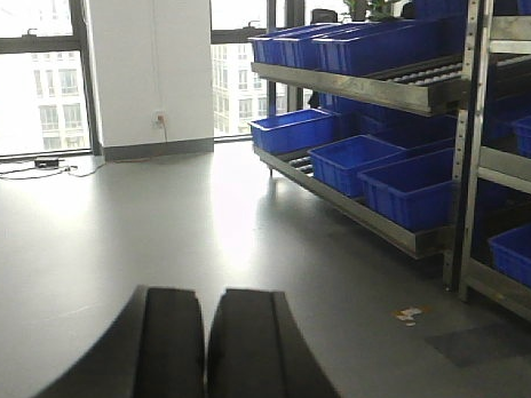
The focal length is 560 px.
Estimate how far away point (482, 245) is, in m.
2.03
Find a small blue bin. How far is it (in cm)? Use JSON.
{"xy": [409, 206], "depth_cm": 204.1}
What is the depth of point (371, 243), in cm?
247.5
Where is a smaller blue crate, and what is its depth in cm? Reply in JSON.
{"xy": [335, 174], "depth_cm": 256.6}
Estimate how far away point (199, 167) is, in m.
3.83
